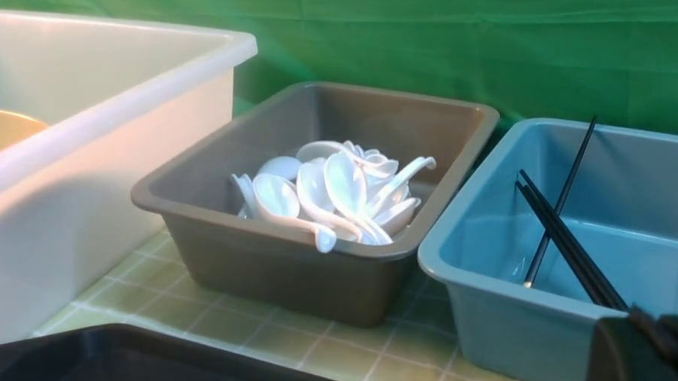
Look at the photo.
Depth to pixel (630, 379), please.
Around 0.094 m.
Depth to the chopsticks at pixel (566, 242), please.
Around 0.504 m.
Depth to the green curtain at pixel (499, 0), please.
Around 0.599 m.
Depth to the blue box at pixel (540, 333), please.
Around 0.406 m.
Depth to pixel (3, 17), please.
Around 0.720 m.
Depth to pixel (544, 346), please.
Around 0.413 m.
